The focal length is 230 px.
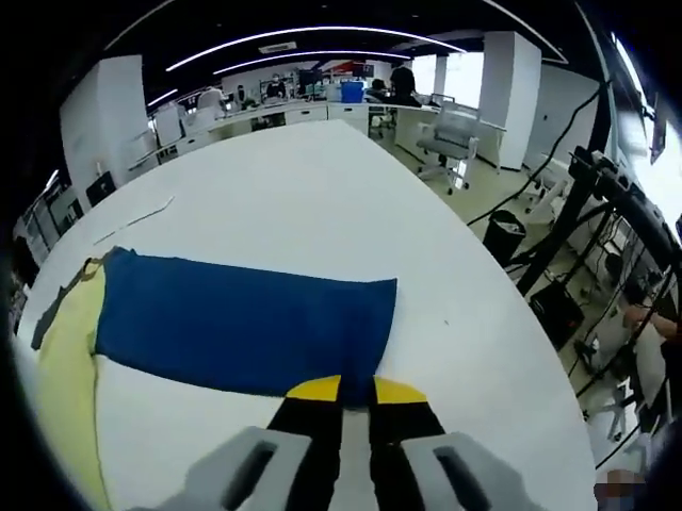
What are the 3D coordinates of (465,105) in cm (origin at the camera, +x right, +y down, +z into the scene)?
(119.2, -176.7, 165.5)

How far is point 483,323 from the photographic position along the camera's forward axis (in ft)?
0.52

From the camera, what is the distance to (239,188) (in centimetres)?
34.0

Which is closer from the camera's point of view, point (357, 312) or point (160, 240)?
point (357, 312)

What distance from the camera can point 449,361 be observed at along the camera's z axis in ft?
0.46

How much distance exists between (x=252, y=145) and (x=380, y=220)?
0.60 metres

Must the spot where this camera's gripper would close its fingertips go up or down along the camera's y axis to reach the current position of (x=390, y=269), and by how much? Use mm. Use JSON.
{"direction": "up", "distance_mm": 58}

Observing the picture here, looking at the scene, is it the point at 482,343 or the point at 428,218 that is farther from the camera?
the point at 428,218

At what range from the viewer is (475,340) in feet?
0.49

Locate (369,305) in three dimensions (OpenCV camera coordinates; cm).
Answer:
(1.3, 2.4, 16.6)

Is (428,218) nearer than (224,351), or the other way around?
(224,351)

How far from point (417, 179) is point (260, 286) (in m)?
0.30

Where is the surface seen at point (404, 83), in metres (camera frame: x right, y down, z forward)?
(0.978, -3.539, 2.992)

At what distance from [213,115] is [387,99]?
6.127 feet

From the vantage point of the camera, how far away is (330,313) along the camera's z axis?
16.2 cm

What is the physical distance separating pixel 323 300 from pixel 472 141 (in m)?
2.24

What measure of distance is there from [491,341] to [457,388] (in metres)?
0.05

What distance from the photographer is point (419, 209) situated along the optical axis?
27.6cm

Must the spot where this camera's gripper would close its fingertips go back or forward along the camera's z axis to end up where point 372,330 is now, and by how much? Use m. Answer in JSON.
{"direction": "forward", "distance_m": 0.025}

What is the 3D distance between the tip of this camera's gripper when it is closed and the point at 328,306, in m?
0.06

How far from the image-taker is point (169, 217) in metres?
0.30

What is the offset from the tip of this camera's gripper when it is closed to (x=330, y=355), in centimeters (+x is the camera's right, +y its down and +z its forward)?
(-2.5, -0.2, 1.3)

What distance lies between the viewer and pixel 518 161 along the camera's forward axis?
2.82 meters

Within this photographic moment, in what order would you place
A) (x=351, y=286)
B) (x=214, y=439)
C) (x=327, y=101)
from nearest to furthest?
(x=214, y=439)
(x=351, y=286)
(x=327, y=101)

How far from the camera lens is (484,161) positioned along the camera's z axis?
289.8 cm

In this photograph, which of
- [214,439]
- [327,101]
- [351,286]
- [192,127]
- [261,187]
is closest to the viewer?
[214,439]

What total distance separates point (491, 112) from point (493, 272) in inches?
163.12
